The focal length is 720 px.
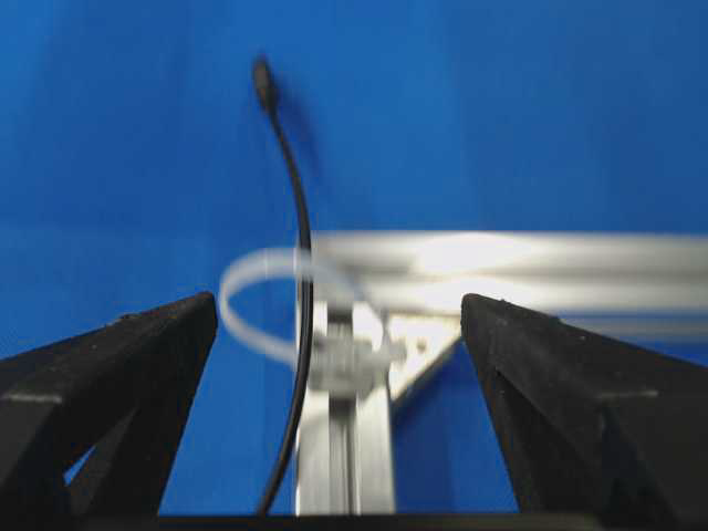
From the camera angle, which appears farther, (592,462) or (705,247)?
(705,247)

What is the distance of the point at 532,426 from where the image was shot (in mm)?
127

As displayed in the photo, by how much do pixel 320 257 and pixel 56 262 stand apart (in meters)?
0.103

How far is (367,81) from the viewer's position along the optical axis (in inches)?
13.24

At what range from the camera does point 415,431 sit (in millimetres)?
243

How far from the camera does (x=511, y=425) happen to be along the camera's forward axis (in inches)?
5.06

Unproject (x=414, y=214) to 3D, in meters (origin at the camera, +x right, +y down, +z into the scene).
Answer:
(0.027, -0.025, 0.295)

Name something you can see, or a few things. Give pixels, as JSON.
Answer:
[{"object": "wire", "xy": [302, 332]}]

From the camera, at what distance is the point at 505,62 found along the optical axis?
1.152 ft

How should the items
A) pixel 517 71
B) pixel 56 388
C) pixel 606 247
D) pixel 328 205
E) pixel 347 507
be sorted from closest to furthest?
pixel 56 388
pixel 347 507
pixel 606 247
pixel 328 205
pixel 517 71

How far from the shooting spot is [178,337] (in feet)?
0.418

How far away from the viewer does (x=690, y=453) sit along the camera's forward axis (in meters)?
0.080

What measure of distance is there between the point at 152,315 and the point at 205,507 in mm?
119

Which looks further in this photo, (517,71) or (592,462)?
(517,71)

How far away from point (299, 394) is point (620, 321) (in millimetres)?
119

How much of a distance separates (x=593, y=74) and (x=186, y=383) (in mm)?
288

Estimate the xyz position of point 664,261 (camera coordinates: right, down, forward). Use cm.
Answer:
(11.0, -0.5, 25.1)

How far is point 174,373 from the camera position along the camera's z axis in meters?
0.128
